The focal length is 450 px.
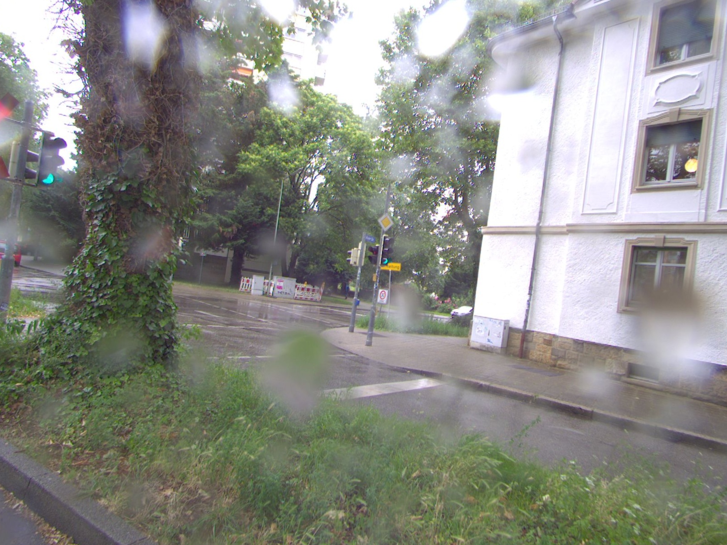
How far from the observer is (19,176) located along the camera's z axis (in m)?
7.02

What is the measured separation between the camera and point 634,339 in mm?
10939

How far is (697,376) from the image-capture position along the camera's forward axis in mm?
9809

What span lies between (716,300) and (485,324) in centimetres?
590

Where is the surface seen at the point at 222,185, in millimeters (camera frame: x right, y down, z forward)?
(-10553, -6271, 34142)

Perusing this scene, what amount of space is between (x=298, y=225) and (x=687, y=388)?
101 feet

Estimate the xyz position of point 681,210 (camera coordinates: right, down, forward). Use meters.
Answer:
(7.52, -1.40, 10.43)

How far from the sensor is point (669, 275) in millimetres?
11034

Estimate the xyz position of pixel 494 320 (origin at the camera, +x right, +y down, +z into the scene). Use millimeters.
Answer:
(4069, 1426, 13748)

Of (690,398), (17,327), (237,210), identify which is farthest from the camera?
(237,210)

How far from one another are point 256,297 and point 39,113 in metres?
25.3

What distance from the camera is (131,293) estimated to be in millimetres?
4264

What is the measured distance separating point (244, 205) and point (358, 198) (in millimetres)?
8810

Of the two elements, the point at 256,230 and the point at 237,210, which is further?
the point at 256,230

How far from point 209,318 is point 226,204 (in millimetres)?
20979

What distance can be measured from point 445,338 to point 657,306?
7.92 m

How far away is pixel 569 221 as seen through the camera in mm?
12828

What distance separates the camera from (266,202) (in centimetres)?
3544

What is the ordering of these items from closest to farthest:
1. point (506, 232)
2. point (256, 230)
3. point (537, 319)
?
point (537, 319)
point (506, 232)
point (256, 230)

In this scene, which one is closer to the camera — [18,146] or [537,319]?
[18,146]

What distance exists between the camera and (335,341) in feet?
44.0

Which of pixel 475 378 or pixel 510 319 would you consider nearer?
pixel 475 378

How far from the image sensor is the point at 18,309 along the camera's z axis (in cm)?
936
